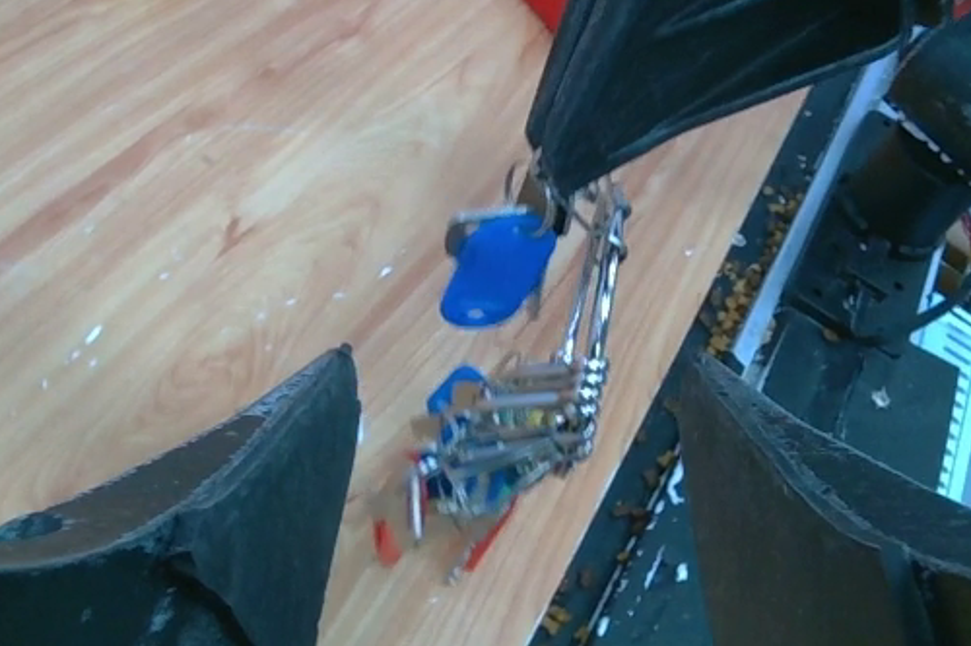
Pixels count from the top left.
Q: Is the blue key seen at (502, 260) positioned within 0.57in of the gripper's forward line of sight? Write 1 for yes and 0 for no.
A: 0
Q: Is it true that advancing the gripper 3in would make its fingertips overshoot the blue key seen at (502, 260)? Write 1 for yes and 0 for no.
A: 1
